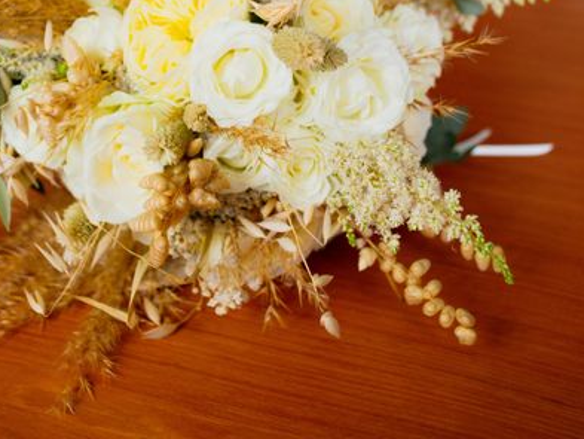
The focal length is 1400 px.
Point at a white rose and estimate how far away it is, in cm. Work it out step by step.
Pixel: (116, 159)
Edge pixels: (92, 222), (138, 98)
Size in the image = sqrt((138 - 92)**2 + (222 - 98)**2) = 132 px
True size ~ 7.3 cm
Depth = focal length * true size / size in the image = 1400 * 7.3 / 132 = 77.4 cm
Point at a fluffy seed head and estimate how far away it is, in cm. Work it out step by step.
Pixel: (306, 51)
Edge pixels: (274, 40), (345, 61)
Size in the image = sqrt((345 - 274)**2 + (61 - 40)**2) = 74 px
True size ~ 4.0 cm
Depth = focal length * true size / size in the image = 1400 * 4.0 / 74 = 75.7 cm
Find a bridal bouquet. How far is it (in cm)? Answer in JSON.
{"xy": [208, 94], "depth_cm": 75.0}
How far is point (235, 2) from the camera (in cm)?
78.1
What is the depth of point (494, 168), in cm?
99.1
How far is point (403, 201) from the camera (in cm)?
75.7
